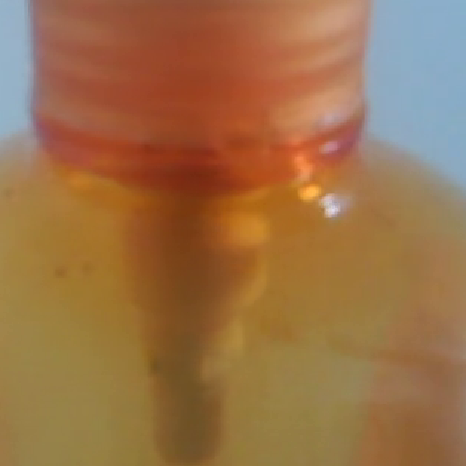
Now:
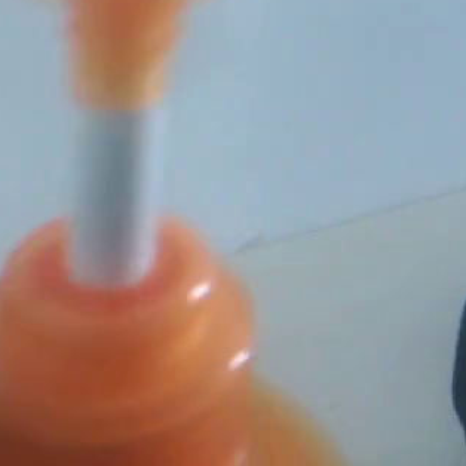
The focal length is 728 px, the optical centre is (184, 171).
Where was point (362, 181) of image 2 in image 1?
out of view
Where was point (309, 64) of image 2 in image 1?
out of view
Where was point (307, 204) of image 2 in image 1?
out of view
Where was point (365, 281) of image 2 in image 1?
out of view
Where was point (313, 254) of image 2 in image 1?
out of view
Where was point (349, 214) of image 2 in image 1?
out of view
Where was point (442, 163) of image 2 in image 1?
out of view
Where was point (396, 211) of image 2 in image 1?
out of view
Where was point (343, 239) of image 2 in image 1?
out of view
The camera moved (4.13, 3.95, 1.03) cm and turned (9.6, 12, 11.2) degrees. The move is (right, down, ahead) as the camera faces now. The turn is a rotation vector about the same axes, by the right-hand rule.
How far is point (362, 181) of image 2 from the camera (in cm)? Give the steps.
In image 1: out of view, so can't triangulate
Depth by eye ≈ 55.7 cm
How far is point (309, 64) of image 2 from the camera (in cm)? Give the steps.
In image 1: out of view, so can't triangulate
Depth by eye ≈ 48.9 cm
